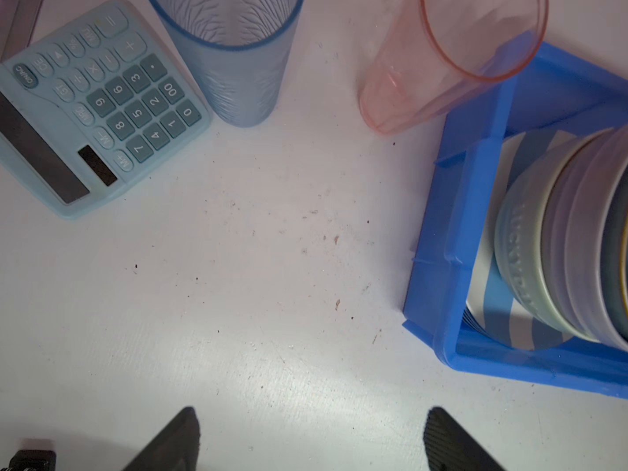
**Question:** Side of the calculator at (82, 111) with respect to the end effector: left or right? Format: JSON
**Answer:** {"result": "left"}

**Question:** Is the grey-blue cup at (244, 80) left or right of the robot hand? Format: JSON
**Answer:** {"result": "left"}

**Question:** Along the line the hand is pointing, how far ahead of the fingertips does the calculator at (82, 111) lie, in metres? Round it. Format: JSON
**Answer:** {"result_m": 0.20}

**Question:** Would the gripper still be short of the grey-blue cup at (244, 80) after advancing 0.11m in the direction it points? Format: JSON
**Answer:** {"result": true}

